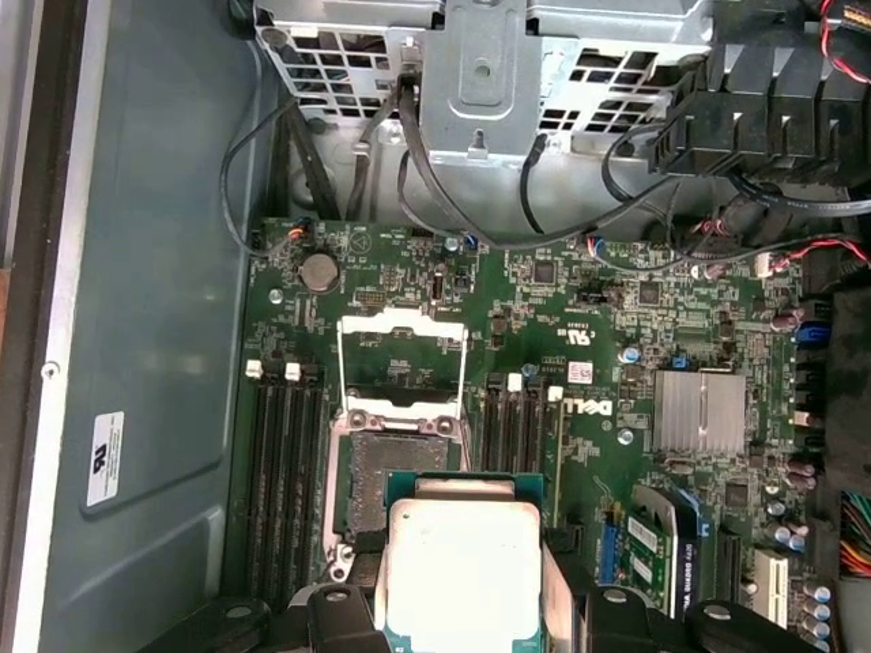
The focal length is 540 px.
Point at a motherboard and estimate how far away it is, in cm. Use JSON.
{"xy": [403, 347], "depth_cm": 29.4}
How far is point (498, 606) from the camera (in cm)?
14.8
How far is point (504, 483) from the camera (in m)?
0.156
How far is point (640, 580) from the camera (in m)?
0.241
